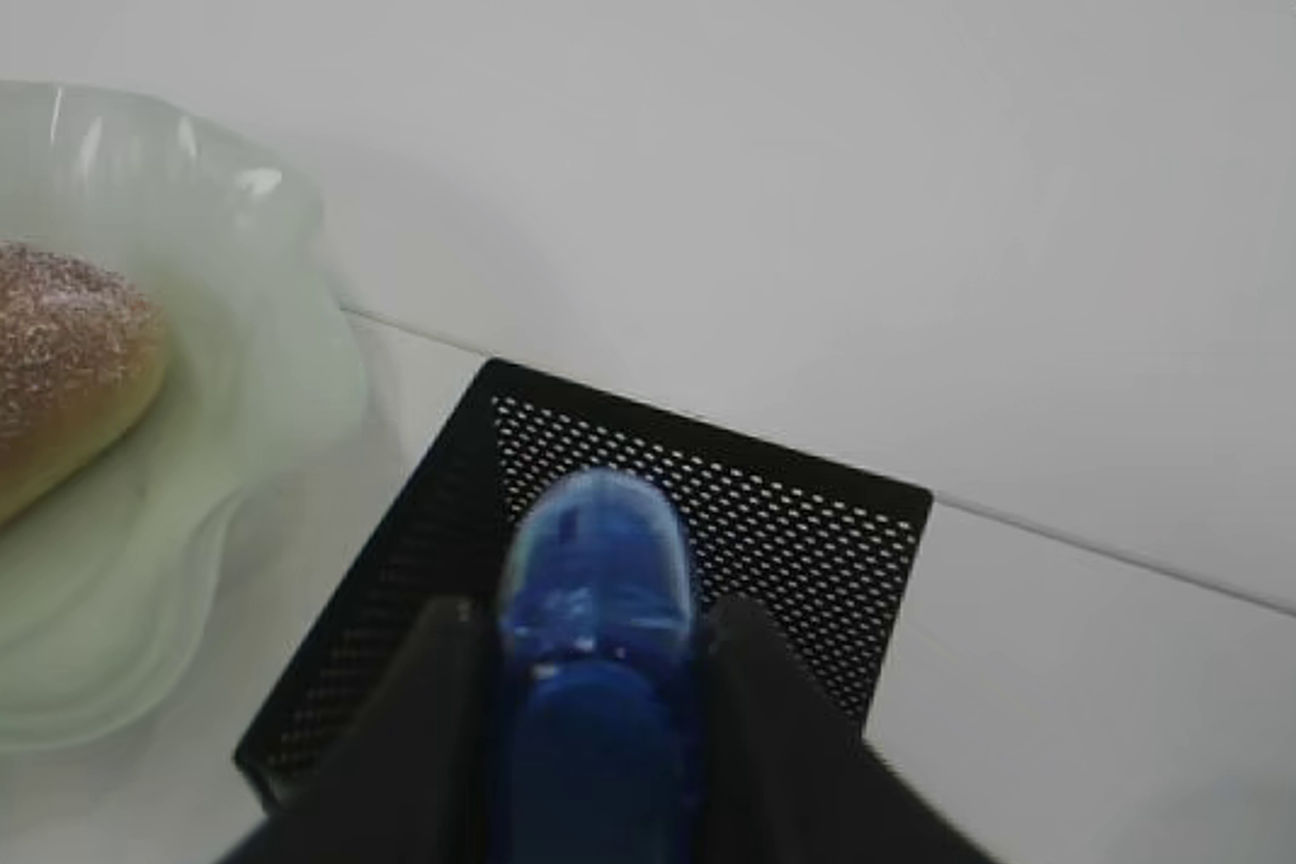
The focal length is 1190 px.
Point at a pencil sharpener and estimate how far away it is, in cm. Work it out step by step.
Pixel: (593, 683)
Endpoints: (501, 694), (697, 694)
Size in the image = 697 - 501 = 196 px
Actual size: about 1.7 cm
Depth = focal length * actual size / size in the image = 1190 * 1.7 / 196 = 10.3 cm
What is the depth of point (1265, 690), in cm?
26.2
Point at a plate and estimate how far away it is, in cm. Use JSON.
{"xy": [205, 549], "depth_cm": 24.1}
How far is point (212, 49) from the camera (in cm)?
43.9
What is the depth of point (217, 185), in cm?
32.4
